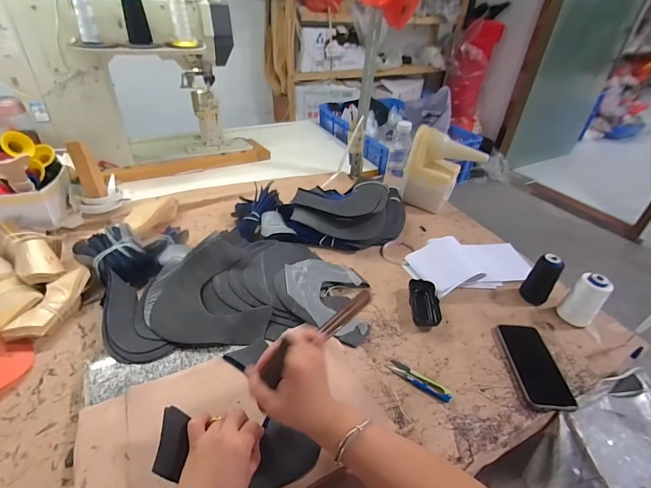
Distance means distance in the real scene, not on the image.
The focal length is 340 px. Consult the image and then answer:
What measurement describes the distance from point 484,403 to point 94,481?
52.2 centimetres

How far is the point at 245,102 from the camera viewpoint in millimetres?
2312

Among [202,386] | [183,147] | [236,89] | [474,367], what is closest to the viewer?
[202,386]

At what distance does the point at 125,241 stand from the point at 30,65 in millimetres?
526

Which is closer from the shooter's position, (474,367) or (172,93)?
(474,367)

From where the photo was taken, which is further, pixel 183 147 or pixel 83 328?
pixel 183 147

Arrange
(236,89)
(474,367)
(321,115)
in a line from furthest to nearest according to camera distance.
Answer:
(236,89)
(321,115)
(474,367)

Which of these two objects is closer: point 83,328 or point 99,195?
point 83,328

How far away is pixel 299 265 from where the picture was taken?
0.664m

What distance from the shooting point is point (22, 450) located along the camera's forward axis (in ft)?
1.394

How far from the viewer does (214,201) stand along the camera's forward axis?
89.3cm

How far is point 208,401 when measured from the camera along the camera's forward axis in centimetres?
47.0

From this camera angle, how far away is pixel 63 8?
0.772 meters

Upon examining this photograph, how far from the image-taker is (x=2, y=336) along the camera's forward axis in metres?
0.527

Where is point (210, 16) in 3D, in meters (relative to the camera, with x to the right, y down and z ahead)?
(-0.309, -0.613, 0.906)

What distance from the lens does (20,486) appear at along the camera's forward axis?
1.300ft

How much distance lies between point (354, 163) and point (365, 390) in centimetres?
69.5

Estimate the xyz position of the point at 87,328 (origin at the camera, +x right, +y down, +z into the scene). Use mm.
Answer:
(-406, 145, 574)

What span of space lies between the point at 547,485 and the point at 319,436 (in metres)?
0.455

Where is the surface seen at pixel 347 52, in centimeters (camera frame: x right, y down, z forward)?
(13.8, -121.4, 213.2)

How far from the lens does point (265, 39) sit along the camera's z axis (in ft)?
6.933

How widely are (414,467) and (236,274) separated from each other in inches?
16.34

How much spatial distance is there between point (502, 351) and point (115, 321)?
2.130ft
